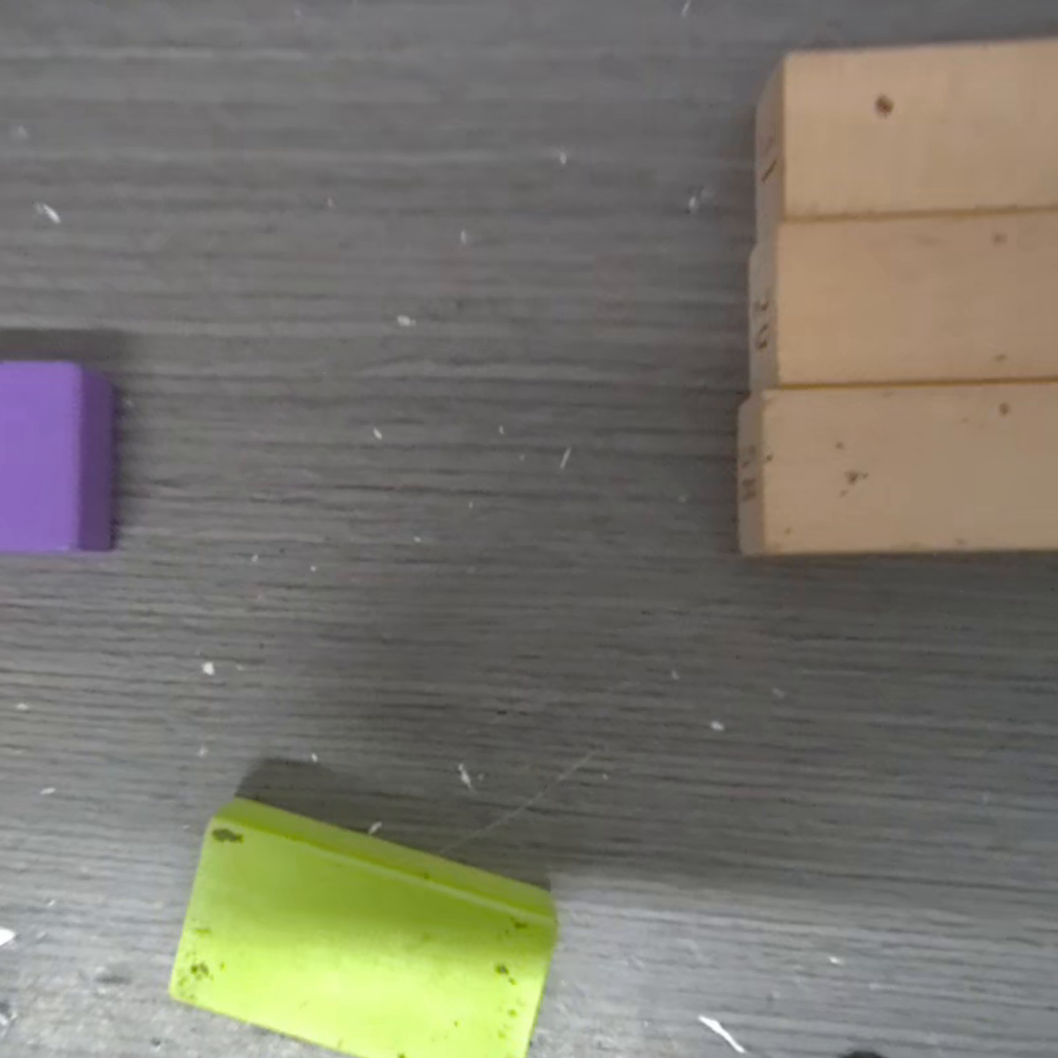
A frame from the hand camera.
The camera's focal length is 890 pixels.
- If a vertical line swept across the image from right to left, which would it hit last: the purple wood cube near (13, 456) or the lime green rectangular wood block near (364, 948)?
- The purple wood cube.
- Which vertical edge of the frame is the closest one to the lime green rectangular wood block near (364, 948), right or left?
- Left.
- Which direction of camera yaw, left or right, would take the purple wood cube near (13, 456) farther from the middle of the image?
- Right.
